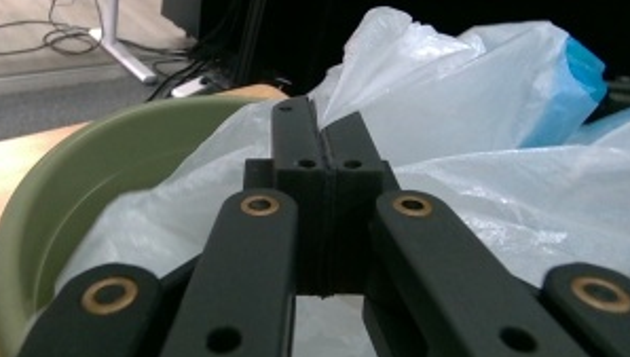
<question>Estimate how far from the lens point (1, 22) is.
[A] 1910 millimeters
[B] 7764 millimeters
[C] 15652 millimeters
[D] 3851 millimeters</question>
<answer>A</answer>
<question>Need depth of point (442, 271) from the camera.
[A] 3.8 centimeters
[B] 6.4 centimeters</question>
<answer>B</answer>
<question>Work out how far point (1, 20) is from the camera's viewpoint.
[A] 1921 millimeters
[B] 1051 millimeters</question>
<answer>A</answer>
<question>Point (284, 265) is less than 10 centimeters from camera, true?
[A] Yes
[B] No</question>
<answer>A</answer>
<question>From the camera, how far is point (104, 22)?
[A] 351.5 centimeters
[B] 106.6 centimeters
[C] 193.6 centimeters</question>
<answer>C</answer>
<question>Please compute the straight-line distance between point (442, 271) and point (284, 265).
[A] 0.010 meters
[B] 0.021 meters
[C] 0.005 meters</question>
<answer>B</answer>
